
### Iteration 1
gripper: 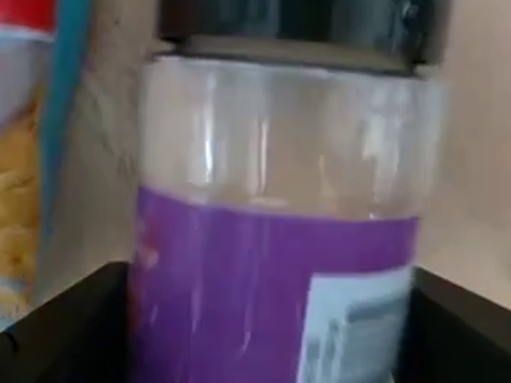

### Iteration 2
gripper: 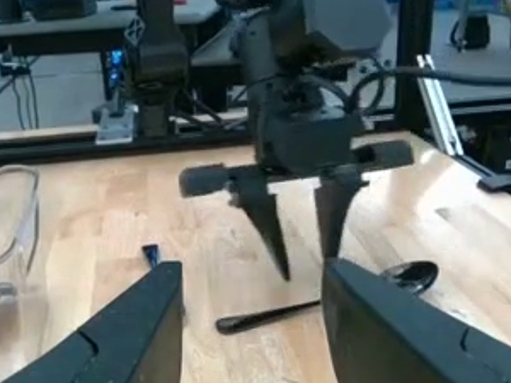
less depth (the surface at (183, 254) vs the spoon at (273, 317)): the spoon at (273, 317)
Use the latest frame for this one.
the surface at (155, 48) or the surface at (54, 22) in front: the surface at (155, 48)
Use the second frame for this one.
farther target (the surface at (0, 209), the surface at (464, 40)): the surface at (464, 40)
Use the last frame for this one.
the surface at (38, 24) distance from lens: 1066 mm
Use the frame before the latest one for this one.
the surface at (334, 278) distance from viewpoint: 68 mm
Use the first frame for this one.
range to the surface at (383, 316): 74 mm
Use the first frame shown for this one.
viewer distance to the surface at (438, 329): 85 mm
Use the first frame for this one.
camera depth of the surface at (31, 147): 96 mm
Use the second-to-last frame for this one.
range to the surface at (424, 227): 127 mm
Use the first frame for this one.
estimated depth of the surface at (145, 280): 74 mm
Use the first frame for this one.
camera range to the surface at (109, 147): 116 mm
